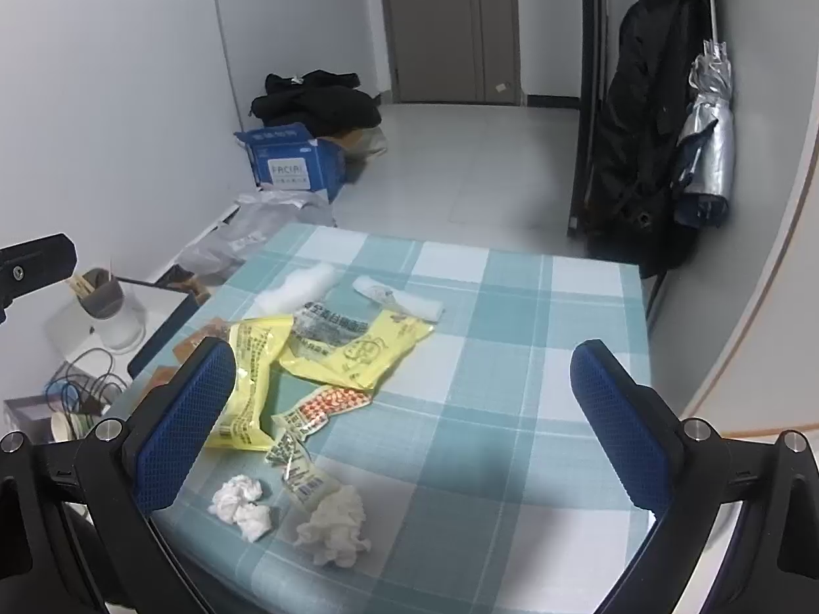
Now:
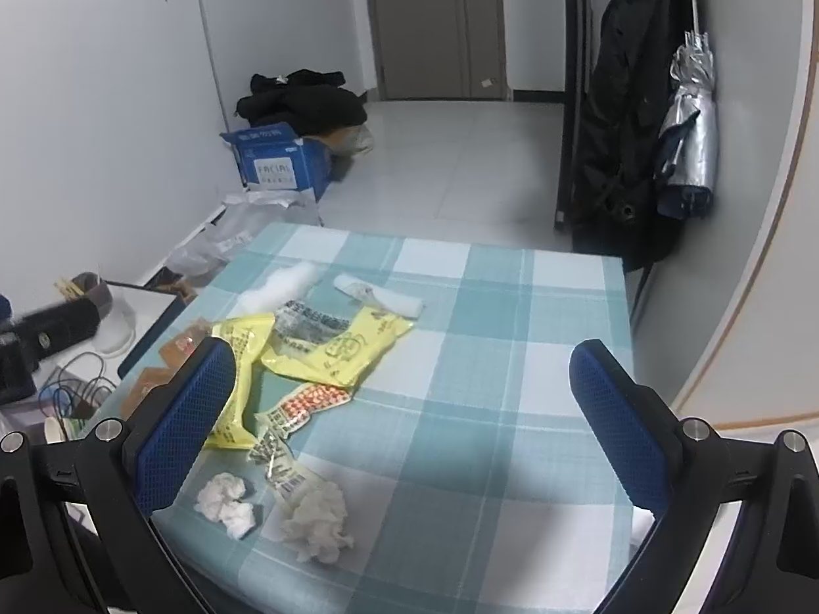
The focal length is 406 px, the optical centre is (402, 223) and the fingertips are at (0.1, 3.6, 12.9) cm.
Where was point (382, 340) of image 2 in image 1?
[402, 343]
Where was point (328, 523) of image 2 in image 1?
[346, 527]
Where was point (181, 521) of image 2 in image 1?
[192, 522]
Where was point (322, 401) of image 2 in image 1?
[340, 403]
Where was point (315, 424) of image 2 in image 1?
[333, 427]
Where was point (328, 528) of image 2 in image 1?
[346, 532]
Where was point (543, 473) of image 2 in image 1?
[559, 478]
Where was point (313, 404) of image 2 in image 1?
[332, 407]
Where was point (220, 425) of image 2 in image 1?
[236, 425]
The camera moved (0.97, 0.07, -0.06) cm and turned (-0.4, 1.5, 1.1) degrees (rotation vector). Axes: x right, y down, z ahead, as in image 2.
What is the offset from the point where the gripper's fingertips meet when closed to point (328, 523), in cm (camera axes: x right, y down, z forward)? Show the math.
Match in image 1: (346, 527)
Lens distortion: too large to triangulate
Estimated depth: about 19.0 cm
Right of the camera: about -4.4 cm
Down from the camera: about 17.9 cm
From the fingertips = (right, down, depth) - fingertips = (-4.4, 17.9, 19.0) - (0.1, 3.6, 12.9) = (-4.5, 14.3, 6.1) cm
Would closing now pinch that exact spot? no
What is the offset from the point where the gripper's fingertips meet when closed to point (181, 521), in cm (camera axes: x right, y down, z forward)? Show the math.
Match in image 1: (192, 522)
Lens distortion: too large to triangulate
Estimated depth: about 19.5 cm
Right of the camera: about -15.6 cm
Down from the camera: about 21.1 cm
From the fingertips = (right, down, depth) - fingertips = (-15.6, 21.1, 19.5) - (0.1, 3.6, 12.9) = (-15.7, 17.5, 6.6) cm
Would closing now pinch that exact spot? no
